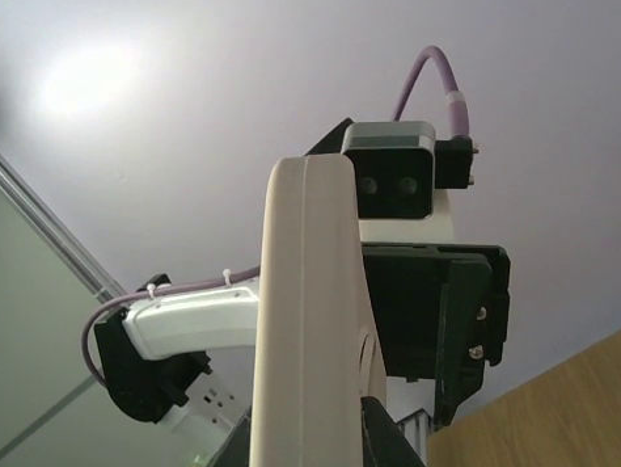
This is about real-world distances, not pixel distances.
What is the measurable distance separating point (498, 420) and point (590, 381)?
0.431ft

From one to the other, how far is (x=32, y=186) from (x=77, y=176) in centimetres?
8.9

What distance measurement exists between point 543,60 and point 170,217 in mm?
568

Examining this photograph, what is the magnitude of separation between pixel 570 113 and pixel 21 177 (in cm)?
82.5

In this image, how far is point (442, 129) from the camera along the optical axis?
694 millimetres

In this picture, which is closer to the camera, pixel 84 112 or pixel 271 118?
pixel 271 118

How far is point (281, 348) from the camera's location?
0.059 m

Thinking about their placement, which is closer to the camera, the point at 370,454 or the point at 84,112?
the point at 370,454

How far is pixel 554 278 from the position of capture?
72.6 cm

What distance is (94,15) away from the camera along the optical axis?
0.731m

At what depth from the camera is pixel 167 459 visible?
0.980 m

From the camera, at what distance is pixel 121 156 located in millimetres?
789

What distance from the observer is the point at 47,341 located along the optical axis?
3.068ft

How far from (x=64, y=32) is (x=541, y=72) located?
662mm

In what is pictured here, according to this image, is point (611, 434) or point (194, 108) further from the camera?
point (194, 108)

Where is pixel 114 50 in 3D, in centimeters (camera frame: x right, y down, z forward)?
(-28.1, -26.2, 74.1)

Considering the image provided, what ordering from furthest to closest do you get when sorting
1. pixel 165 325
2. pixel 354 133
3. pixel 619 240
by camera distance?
pixel 619 240 > pixel 165 325 > pixel 354 133

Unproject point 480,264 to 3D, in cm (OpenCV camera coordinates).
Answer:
(7.8, 1.4, 23.4)

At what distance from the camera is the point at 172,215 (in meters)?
0.804

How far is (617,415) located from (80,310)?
828mm

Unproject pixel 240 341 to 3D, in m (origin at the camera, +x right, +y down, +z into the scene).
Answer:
(-0.060, 0.092, 0.434)

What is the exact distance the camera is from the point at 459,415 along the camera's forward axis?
2.642 ft

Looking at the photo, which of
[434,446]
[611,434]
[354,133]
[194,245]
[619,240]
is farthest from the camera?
[194,245]
